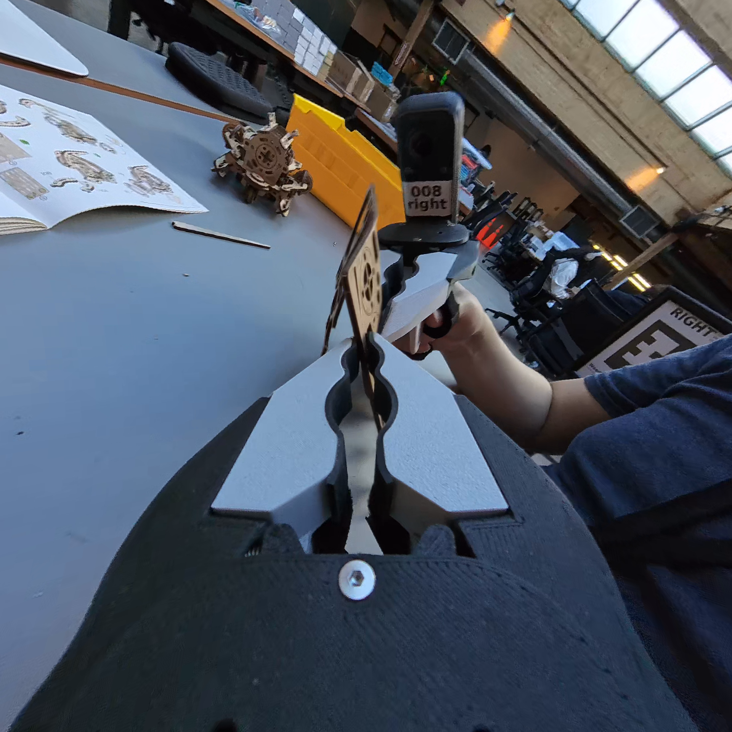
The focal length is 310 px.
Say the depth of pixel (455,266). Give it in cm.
20.1 centimeters, roughly.
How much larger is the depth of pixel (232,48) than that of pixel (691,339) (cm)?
Pixel (232,48) is 150.6 centimeters farther back.
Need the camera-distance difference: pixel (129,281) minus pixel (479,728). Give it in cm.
17.5 centimeters.
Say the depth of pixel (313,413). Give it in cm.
8.9 centimeters from the camera.
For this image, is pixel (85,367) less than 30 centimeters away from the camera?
Yep
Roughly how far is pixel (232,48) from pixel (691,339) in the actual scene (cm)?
It comes to 318.3 centimeters.
